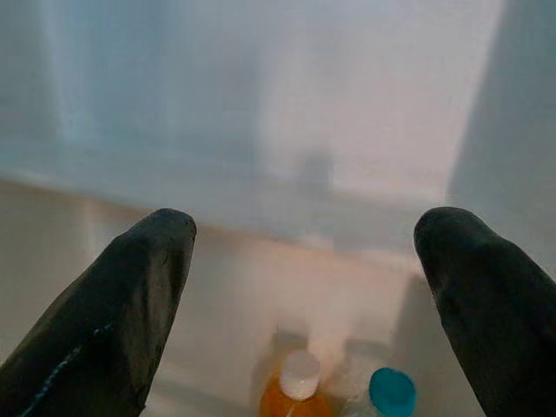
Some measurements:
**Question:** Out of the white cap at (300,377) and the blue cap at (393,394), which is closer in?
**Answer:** The blue cap is nearer.

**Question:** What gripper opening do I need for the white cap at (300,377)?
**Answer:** Looks like 0.028 m.

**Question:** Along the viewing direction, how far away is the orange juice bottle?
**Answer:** Roughly 0.267 m from the viewpoint.

